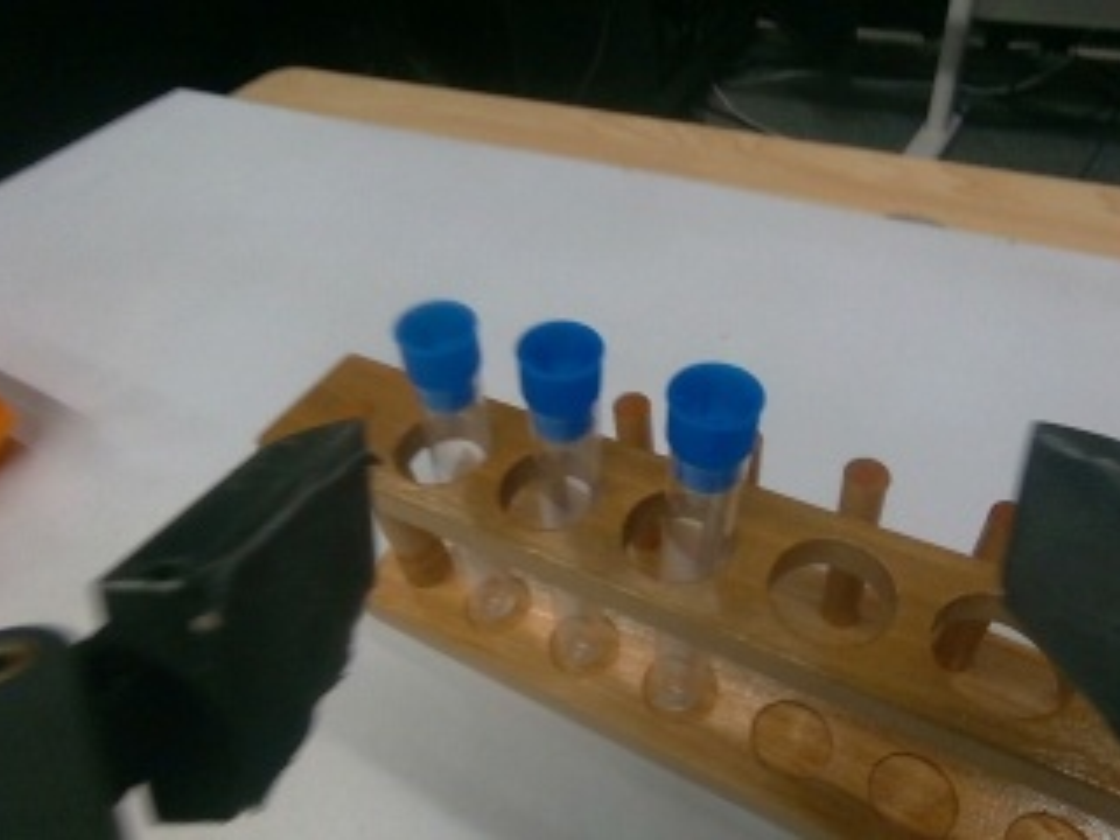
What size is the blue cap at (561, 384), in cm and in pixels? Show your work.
Real span ~ 2.2 cm
Endpoints: (561, 323), (561, 439)
Span in the image = 439 - 323 = 116 px
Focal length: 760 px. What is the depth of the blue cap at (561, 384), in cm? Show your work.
Distance = focal length * real span / span in the image = 760 * 2.2 / 116 = 14.4 cm
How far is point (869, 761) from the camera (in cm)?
18.4
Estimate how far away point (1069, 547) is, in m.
0.08
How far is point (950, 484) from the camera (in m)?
0.26
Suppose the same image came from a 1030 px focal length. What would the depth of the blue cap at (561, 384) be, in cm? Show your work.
Distance = focal length * real span / span in the image = 1030 * 2.2 / 116 = 19.5 cm
